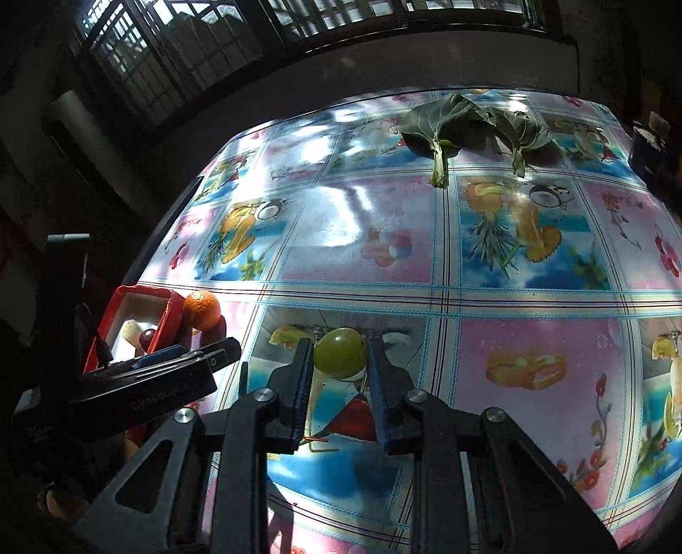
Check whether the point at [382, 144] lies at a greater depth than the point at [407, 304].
yes
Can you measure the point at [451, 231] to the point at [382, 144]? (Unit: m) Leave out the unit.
0.173
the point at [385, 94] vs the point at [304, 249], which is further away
point at [385, 94]
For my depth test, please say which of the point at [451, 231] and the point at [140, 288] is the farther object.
point at [140, 288]
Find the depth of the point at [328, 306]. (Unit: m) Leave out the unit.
0.189
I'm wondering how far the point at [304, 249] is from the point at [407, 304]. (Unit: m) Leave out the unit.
0.108
